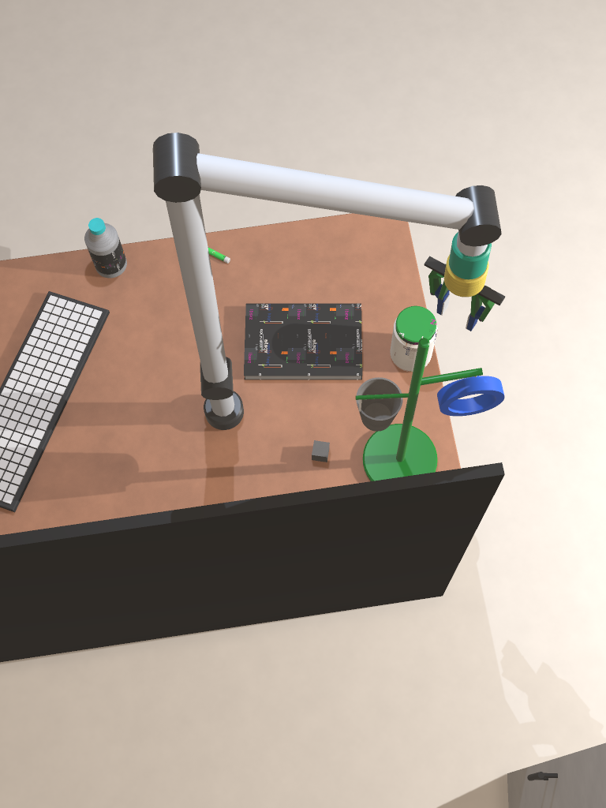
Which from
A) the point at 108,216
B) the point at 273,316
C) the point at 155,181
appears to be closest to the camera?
the point at 155,181

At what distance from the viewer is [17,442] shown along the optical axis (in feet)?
6.431

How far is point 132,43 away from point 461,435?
1535 millimetres

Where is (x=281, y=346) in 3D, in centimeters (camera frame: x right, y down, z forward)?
(-4.2, -11.2, 201.9)

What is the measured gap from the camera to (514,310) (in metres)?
2.754

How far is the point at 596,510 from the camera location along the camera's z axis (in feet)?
8.354

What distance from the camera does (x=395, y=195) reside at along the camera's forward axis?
1.343m

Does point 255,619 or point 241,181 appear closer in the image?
point 241,181

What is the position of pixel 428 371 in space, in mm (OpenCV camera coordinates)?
(242, -63, 2016)

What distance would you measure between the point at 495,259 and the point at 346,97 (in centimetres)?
66.5

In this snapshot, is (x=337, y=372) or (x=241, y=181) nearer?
(x=241, y=181)

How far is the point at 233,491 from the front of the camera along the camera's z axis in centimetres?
193.1

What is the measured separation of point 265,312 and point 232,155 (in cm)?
105.1

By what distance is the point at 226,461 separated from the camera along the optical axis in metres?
1.954

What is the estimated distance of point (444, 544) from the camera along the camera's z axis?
200.1 centimetres

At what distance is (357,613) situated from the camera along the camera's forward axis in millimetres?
2462

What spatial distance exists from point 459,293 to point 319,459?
20.18 inches
